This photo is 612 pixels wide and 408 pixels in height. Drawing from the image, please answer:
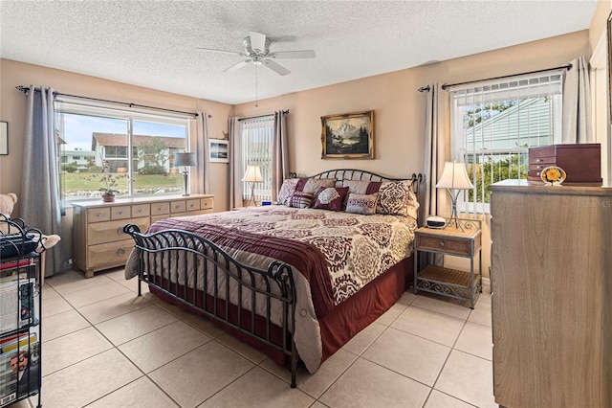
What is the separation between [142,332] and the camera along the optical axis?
96.9 inches

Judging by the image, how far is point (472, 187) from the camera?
3.20 m

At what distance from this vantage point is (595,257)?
4.14 ft

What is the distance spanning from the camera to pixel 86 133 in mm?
4309

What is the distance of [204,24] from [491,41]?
2.78 m

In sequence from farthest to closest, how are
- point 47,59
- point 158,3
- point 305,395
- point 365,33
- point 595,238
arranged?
1. point 47,59
2. point 365,33
3. point 158,3
4. point 305,395
5. point 595,238

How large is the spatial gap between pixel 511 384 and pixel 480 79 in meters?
3.08

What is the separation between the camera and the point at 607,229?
1.24 meters

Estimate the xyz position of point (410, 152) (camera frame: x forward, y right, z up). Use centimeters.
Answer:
(393, 133, 65)

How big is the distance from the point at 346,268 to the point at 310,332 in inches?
22.5

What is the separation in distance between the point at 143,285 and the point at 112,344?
1246 millimetres

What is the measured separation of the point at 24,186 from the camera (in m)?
3.61

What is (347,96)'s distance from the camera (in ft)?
14.6

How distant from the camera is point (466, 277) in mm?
3266

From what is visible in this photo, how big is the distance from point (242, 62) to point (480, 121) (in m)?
2.64

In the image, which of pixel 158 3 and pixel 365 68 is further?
pixel 365 68

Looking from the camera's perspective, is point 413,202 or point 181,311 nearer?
point 181,311

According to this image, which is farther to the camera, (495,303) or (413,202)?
(413,202)

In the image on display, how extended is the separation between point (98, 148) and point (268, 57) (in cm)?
303

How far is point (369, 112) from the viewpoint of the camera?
4.20 m

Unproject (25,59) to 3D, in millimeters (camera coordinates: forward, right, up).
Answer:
(3570, -3238, 1661)

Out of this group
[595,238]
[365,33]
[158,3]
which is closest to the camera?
[595,238]

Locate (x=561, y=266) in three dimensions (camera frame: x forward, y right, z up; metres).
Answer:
(1.33, 1.10, -0.27)
